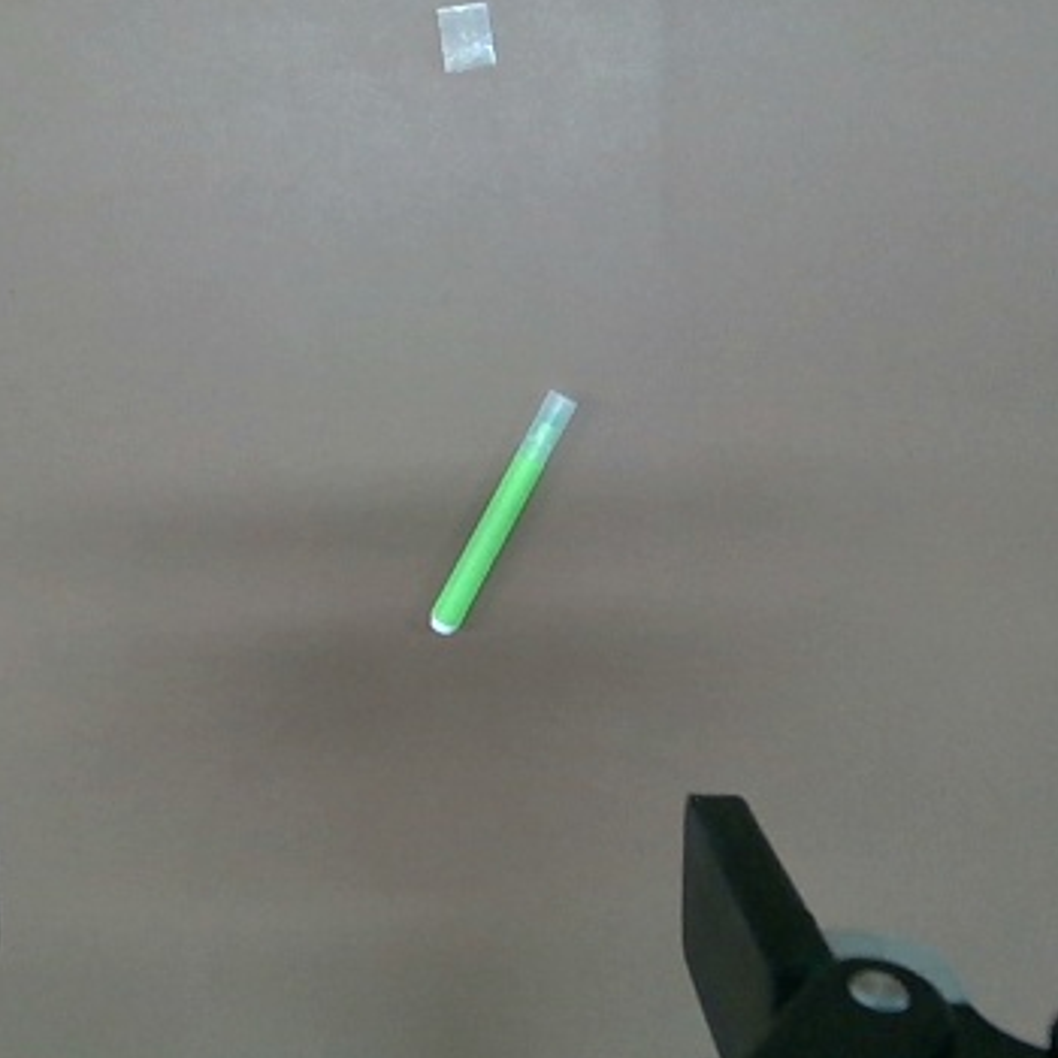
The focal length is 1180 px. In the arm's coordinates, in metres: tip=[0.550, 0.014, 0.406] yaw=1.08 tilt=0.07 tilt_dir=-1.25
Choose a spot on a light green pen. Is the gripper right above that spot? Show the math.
Light green pen: pixel (503, 512)
Going straight down, the gripper lands at: (435, 388)
Gap right in the image ≈ 0.032 m
Gap up in the image ≈ -0.059 m
Image right, in the arm's axes = (cos(yaw), sin(yaw)) = (cos(1.08), sin(1.08)) = (0.471, 0.882)
Image up, in the arm's axes = (-sin(yaw), cos(yaw)) = (-0.882, 0.471)
Move = gap right × image right + gap up × image up = 0.032 × (0.471, 0.882) + (-0.059) × (-0.882, 0.471) = (0.067, 0.000) m
New position = tip + move = (0.550, 0.014) + (0.067, 0.000) = (0.617, 0.014) m
Distance to move = √(0.067² + 0.000²) = 0.067 m
Lined up (within 0.02 m)? 0.067 ≥ 0.02, so no
